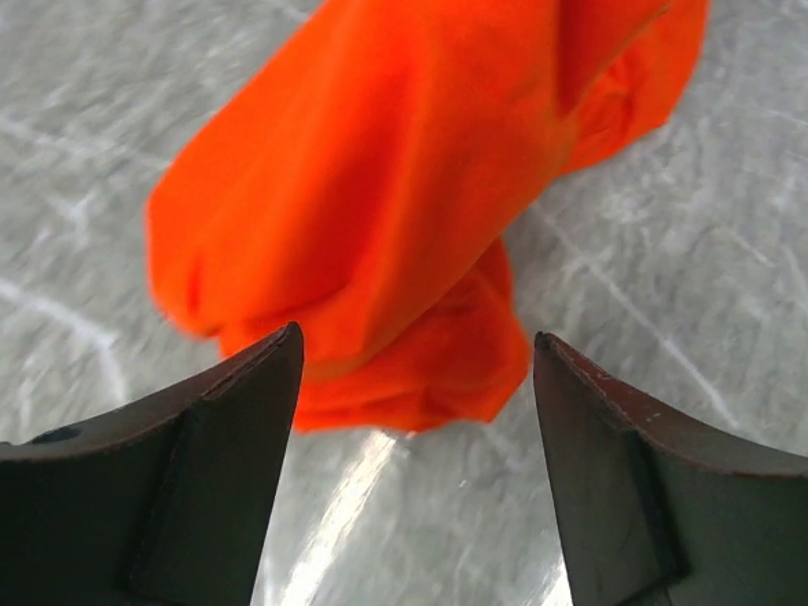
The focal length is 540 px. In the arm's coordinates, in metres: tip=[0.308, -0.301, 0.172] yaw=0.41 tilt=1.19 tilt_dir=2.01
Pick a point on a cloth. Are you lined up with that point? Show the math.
Cloth: pixel (344, 201)
Spot straight below the gripper: (442, 388)
Gap right in the image ≈ -0.028 m
Gap up in the image ≈ 0.053 m
Image right, in the arm's axes = (cos(yaw), sin(yaw)) = (cos(0.41), sin(0.41)) = (0.917, 0.399)
Image up, in the arm's axes = (-sin(yaw), cos(yaw)) = (-0.399, 0.917)
Move = gap right · image right + gap up · image up = -0.028 · (0.917, 0.399) + 0.053 · (-0.399, 0.917) = (-0.047, 0.037) m
Goal = tip + move = (0.308, -0.301) + (-0.047, 0.037) = (0.261, -0.264) m
Distance to move = √((-0.047)² + 0.037²) = 0.060 m
Lined up (within 0.02 m)? 0.060 ≥ 0.02, so no
